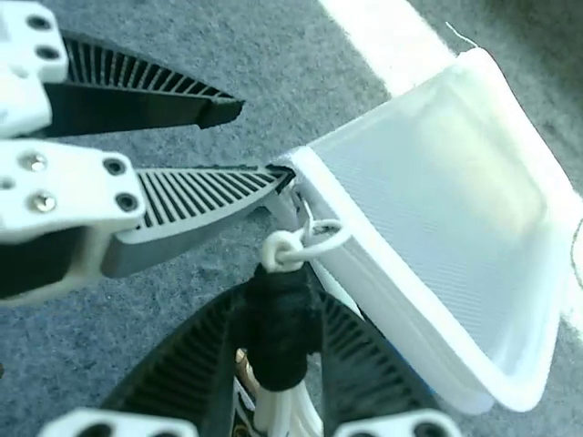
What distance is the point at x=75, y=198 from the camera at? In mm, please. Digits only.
90
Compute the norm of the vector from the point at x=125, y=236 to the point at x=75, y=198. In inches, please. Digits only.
0.5
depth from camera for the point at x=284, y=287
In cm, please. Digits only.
11.3
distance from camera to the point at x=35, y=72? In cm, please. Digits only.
10.3
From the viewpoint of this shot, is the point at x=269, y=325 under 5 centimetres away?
nope
